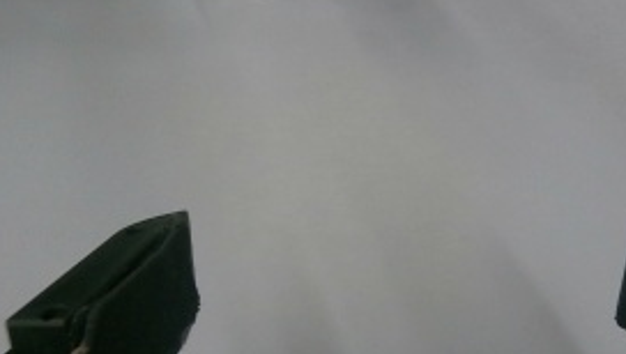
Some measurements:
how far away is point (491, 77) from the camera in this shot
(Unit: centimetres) Around 30.4cm.
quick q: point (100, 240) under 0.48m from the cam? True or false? True.
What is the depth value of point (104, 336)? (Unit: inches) I'd estimate 2.6in.
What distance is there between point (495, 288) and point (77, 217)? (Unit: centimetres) approx 19.7cm
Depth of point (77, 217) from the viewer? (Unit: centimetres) Point (77, 217) sits about 24.5cm away.
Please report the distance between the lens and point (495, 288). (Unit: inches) Roughly 8.3in from the viewpoint.
